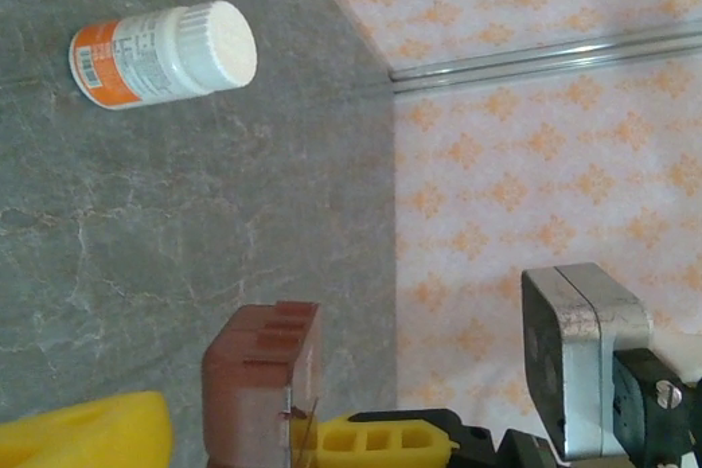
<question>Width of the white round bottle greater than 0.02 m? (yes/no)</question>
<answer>yes</answer>
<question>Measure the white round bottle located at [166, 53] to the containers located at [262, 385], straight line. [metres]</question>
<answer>0.195</answer>
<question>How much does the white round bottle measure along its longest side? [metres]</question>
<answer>0.090</answer>
